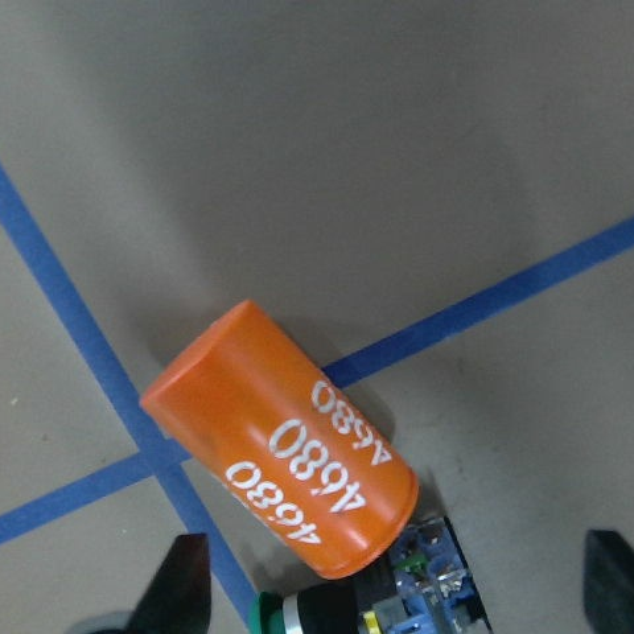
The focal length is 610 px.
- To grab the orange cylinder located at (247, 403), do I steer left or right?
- left
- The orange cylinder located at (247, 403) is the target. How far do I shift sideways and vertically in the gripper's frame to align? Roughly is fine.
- left by 0.04 metres; up by 0.03 metres
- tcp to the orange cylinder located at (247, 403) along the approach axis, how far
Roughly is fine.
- 0.01 metres
